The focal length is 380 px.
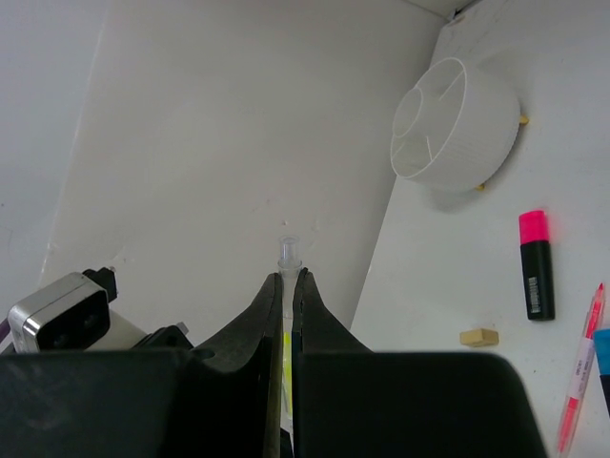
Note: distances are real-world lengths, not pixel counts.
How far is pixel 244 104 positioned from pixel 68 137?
0.975 feet

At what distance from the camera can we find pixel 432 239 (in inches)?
21.18

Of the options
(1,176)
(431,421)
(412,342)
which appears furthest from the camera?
(1,176)

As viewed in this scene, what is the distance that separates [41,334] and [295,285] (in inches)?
5.61

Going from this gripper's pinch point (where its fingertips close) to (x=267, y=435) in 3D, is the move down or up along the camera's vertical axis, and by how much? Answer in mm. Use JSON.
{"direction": "down", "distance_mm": 17}

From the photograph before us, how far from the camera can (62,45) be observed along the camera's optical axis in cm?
60.3

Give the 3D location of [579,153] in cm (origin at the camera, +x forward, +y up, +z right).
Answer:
(34.9, 7.3, 25.5)

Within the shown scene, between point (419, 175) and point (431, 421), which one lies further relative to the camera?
point (419, 175)

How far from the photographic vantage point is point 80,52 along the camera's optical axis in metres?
0.608

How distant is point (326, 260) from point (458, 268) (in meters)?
0.294

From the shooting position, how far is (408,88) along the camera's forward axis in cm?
71.3

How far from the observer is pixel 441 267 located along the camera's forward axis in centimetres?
49.9

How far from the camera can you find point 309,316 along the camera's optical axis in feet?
0.315

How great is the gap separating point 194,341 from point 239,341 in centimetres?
65.6

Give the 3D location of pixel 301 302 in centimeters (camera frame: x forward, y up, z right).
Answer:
(10.6, -2.0, -0.1)

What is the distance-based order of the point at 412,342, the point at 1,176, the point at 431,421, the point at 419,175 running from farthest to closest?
the point at 1,176, the point at 412,342, the point at 419,175, the point at 431,421

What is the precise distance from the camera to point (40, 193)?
2.028ft

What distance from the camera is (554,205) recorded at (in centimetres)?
36.0

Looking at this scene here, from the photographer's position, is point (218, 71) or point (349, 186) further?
point (349, 186)

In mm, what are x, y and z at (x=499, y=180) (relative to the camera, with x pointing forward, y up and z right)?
(439, 60, 227)

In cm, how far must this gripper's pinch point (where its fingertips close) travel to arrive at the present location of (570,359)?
28.6

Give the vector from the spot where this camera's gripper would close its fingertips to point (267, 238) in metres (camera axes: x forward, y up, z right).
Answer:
(0.544, 0.007, -0.067)

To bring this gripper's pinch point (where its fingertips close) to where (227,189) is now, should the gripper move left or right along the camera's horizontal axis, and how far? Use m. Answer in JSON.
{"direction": "left", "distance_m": 0.136}

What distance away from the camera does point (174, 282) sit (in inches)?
26.34

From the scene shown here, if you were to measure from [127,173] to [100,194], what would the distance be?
57mm

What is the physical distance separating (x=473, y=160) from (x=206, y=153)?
438 millimetres
